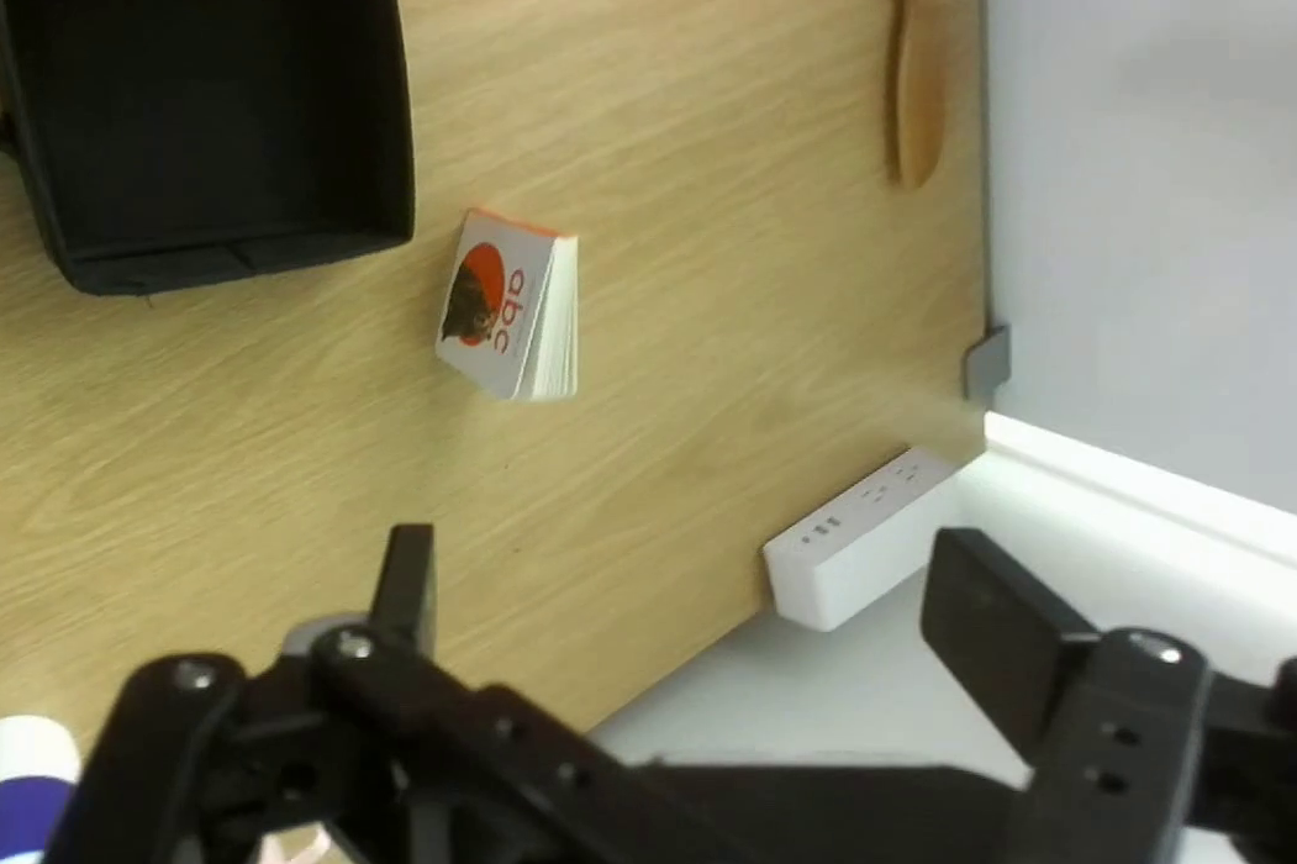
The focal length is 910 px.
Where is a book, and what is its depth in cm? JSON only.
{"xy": [510, 316], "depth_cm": 49.7}
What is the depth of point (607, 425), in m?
0.650
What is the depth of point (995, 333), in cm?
82.2
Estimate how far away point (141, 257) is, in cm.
44.2
